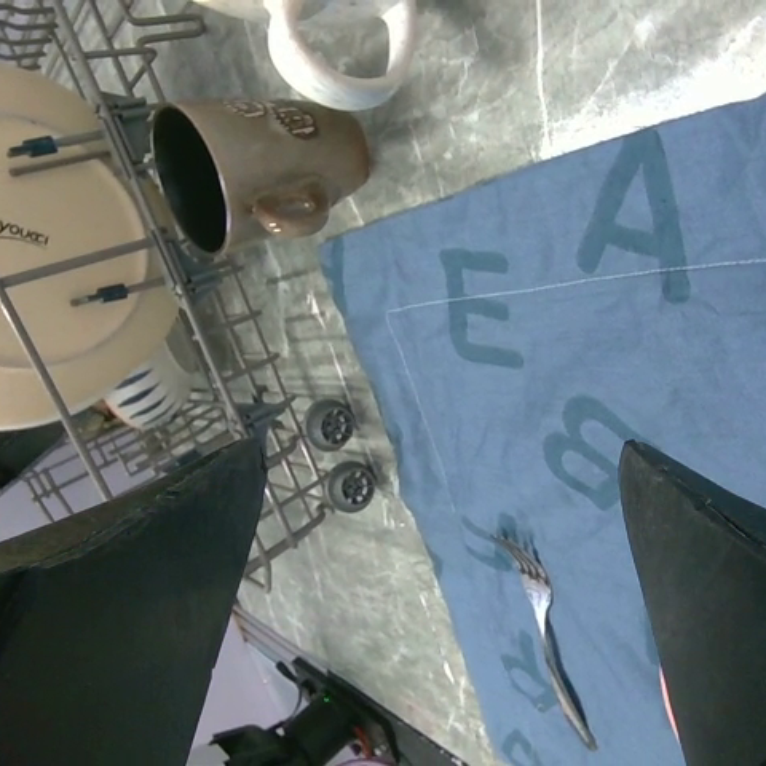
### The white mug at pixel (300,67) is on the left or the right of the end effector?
left

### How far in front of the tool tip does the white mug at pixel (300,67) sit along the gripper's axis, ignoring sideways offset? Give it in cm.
13 cm

